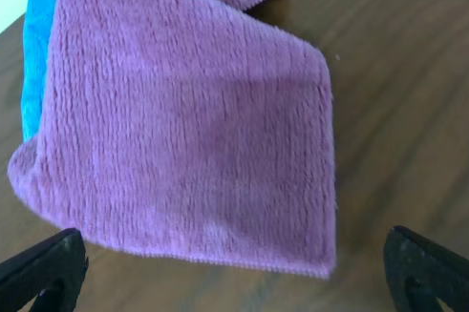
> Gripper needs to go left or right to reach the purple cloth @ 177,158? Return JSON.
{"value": "left"}
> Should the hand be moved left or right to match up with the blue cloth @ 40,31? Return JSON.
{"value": "left"}
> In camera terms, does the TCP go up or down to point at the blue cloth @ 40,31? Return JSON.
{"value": "up"}
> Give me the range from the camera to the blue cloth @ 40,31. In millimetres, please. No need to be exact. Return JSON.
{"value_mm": 223}
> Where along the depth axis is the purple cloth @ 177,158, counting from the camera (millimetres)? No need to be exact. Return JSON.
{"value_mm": 175}
